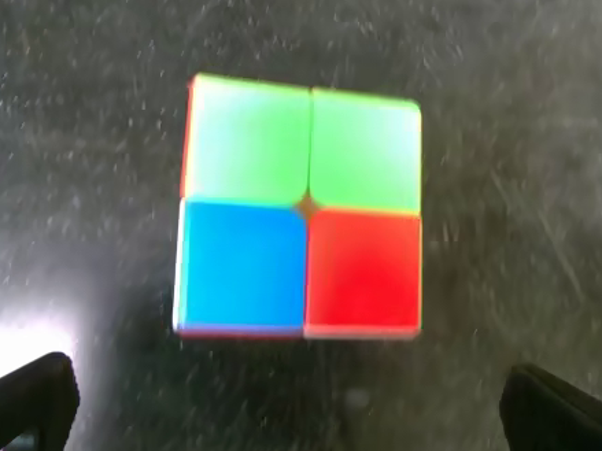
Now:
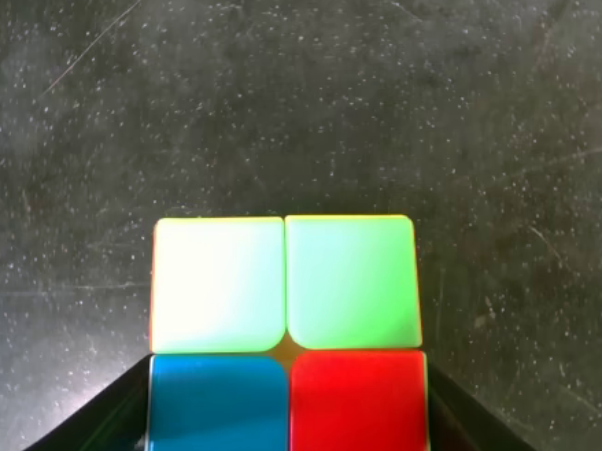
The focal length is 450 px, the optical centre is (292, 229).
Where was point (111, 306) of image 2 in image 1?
[101, 164]
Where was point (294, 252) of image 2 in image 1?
[317, 117]
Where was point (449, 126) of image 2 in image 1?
[441, 70]
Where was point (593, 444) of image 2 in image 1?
[503, 361]
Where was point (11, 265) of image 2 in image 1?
[0, 103]
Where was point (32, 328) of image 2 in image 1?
[15, 170]
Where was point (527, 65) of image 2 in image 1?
[515, 33]
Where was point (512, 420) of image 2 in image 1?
[445, 331]
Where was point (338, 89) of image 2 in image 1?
[351, 11]
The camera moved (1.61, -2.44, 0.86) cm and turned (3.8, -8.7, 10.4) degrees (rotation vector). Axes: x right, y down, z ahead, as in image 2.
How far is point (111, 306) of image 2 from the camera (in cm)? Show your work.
Same point in image 1: (101, 164)
Lens distortion: small
Without the rotation = (101, 164) rotated by (-3.8, 8.7, -10.4) degrees = (172, 224)
Shift in y = 224 − 306 = -82 px
Pixels from centre = 224 − 229 = -5 px
Depth = (focal length × move down − pixels from centre × move ahead) / shift = (450 × (-2.44) − (-5) × 0.86) / (-82) = (-1098 − (-4.3)) / (-82) = -1093.7 / (-82) = 13.3 cm
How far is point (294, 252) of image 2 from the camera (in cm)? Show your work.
Same point in image 1: (317, 117)
Lens distortion: small
Without the rotation = (317, 117) rotated by (-3.8, 8.7, -10.4) degrees = (367, 138)
Shift in y = 138 − 252 = -114 px
Pixels from centre = 138 − 229 = -91 px
Depth = (focal length × move down − pixels from centre × move ahead) / shift = (450 × (-2.44) − (-91) × 0.86) / (-114) = (-1098 − (-78.26)) / (-114) = -1019.74 / (-114) = 8.9 cm
